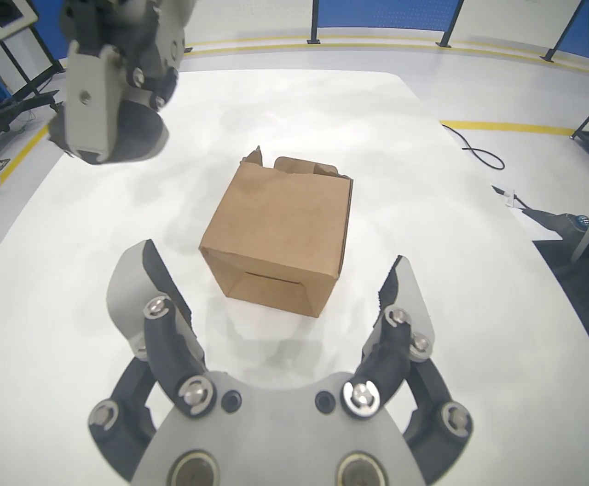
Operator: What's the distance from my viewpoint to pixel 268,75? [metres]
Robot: 0.445
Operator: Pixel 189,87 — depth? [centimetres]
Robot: 41.8
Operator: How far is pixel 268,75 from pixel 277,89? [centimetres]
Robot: 6.7
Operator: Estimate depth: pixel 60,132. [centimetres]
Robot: 10.1
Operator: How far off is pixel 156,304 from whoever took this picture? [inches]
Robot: 3.2
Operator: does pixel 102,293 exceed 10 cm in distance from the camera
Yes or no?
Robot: yes
